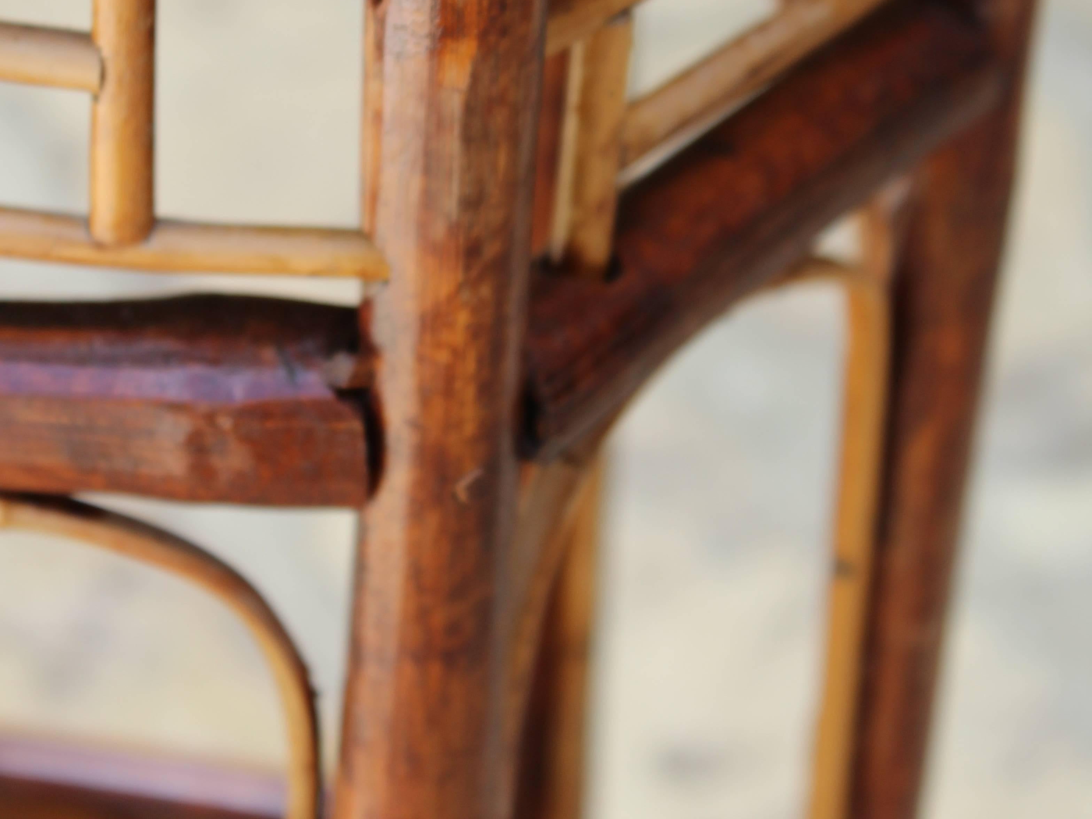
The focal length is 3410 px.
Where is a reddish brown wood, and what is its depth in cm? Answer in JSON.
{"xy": [748, 206], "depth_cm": 75.7}
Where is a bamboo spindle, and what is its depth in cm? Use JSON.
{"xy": [796, 31], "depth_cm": 76.5}
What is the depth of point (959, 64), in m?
0.832
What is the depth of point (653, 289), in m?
0.732
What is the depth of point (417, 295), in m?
0.662
